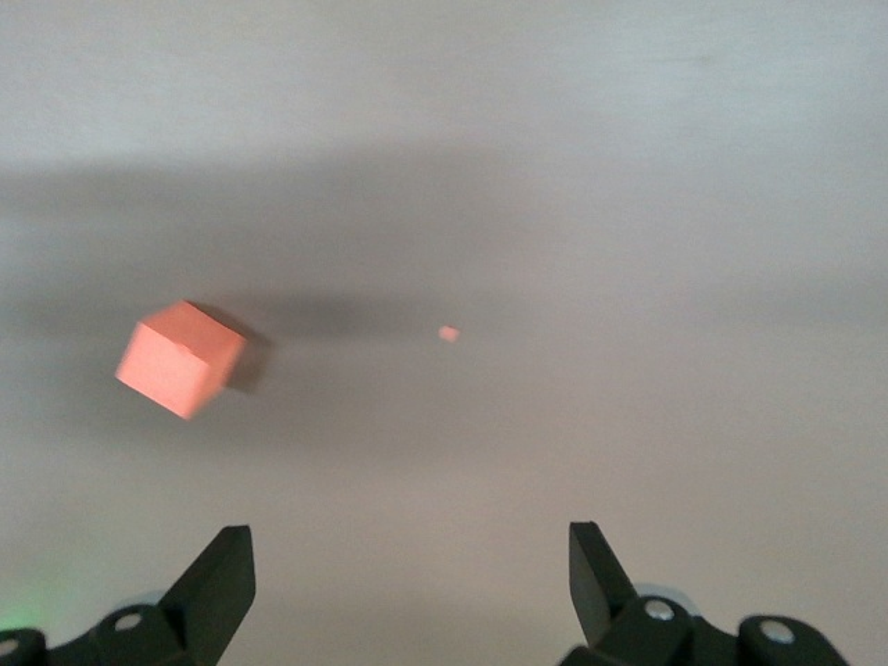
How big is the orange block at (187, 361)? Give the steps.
Physical size ≈ 8.3 cm
Endpoints: (135, 330), (223, 383)
Apparent size = sqrt((223 - 135)^2 + (383 - 330)^2) = 103 px
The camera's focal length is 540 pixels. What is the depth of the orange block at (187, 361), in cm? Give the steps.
Depth = focal length * physical size / apparent size = 540 * 8.3 / 103 = 43.5 cm
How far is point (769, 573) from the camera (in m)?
0.487
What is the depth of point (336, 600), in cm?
57.3
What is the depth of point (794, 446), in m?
0.438
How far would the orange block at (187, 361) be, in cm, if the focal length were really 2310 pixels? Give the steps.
Depth = focal length * physical size / apparent size = 2310 * 8.3 / 103 = 186.1 cm
